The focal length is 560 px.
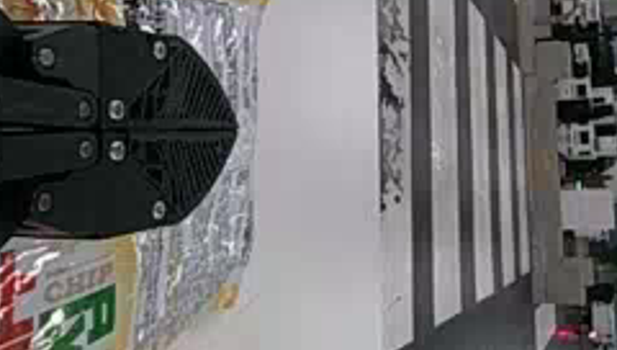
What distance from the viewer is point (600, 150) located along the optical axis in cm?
856.0

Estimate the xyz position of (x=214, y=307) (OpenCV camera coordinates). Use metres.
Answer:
(-0.053, 0.077, 0.351)

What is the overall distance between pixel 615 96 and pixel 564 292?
185.32 inches

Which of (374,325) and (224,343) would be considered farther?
(374,325)

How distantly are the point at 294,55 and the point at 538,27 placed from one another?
6672 mm

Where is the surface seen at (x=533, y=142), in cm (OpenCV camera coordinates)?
(274.7, -38.3, 649.7)

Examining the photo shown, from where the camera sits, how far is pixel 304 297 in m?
0.442

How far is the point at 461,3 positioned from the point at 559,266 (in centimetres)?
421.3

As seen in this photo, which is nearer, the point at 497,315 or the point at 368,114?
the point at 368,114

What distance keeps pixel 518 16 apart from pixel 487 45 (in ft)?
6.380

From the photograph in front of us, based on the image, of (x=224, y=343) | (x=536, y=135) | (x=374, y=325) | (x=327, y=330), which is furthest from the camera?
(x=536, y=135)

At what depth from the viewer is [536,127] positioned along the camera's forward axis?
6565mm

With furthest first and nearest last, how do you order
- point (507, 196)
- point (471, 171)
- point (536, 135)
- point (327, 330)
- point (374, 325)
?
point (536, 135)
point (507, 196)
point (471, 171)
point (374, 325)
point (327, 330)

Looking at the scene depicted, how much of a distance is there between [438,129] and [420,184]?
0.474 metres

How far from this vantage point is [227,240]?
35.3 cm

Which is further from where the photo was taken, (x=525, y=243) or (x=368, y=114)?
(x=525, y=243)

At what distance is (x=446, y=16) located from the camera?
3481 millimetres

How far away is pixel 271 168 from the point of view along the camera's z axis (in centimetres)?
41.2

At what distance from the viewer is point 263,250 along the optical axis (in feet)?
1.315

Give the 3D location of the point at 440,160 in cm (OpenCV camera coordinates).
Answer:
(78.6, -8.3, 324.3)

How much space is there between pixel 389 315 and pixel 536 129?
16.065 feet

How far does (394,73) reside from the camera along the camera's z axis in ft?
8.714

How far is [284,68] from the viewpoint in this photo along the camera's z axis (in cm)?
43.0
